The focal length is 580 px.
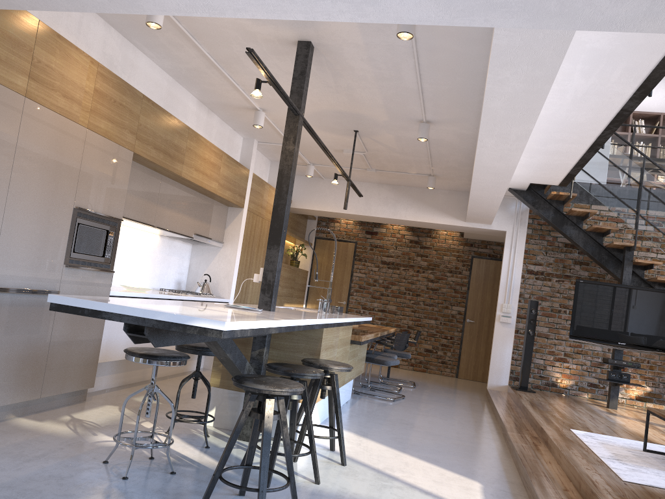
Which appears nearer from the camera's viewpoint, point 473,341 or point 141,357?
point 141,357

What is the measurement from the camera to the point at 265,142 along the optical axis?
284 inches

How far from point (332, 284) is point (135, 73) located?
628 centimetres

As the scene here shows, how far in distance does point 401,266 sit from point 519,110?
6650mm

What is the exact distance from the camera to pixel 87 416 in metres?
4.04

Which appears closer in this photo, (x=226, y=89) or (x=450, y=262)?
(x=226, y=89)

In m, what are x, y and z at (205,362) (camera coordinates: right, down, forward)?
(-1.54, 1.26, 6.97)

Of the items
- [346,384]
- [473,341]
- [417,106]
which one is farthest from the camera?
[473,341]

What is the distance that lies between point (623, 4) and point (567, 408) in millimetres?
5403

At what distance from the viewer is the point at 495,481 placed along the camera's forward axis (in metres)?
3.86

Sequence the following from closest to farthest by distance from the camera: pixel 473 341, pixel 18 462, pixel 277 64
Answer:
pixel 18 462 < pixel 277 64 < pixel 473 341

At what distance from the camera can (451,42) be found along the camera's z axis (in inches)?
152

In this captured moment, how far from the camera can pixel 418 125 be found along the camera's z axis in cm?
571

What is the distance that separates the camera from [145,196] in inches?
206

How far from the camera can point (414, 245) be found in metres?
10.3

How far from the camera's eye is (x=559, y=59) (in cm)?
293

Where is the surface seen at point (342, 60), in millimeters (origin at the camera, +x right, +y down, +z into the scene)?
(77, -1515, 4402)

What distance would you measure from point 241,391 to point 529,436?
8.59 feet

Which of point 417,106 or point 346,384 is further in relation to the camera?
point 346,384

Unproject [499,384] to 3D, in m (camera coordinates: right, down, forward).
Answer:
(2.35, 1.78, 8.08)

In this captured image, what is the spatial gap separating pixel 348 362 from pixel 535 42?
3352 millimetres

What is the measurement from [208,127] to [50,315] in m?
2.95

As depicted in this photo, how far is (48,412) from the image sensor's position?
3.98 metres
